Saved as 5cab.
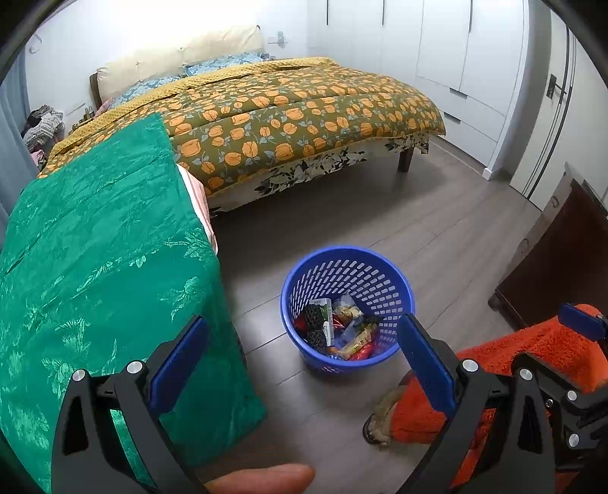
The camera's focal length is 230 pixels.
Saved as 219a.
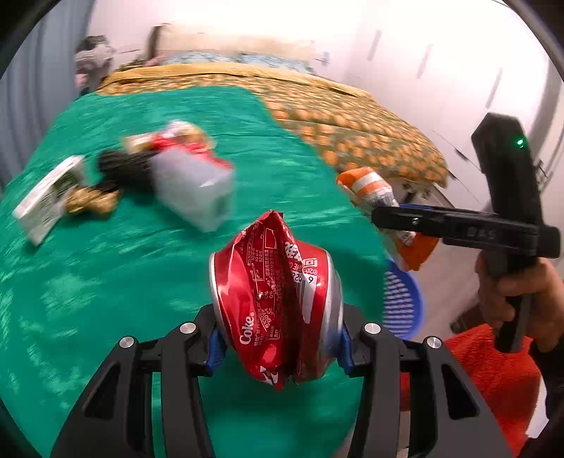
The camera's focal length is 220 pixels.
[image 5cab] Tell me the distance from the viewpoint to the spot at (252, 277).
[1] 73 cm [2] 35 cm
1
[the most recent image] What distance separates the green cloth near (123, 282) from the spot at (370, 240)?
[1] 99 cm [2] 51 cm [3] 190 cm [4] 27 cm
4
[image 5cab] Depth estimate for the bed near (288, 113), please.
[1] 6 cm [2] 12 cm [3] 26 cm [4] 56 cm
4
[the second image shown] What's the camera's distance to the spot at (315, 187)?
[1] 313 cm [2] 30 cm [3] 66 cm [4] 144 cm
2
